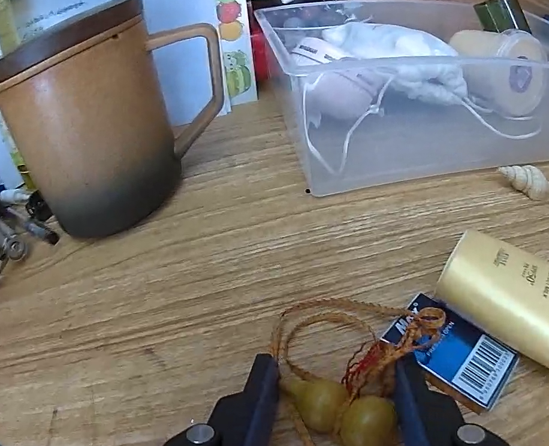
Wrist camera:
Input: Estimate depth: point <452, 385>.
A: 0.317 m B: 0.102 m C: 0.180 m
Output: B: 0.102 m
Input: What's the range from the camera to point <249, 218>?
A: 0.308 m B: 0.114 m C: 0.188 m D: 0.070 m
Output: C: 0.188 m
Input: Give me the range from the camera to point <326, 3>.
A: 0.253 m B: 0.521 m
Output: A: 0.253 m
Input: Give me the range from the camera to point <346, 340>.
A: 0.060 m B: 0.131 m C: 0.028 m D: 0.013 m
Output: B: 0.131 m
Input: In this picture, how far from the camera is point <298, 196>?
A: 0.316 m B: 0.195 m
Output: B: 0.195 m
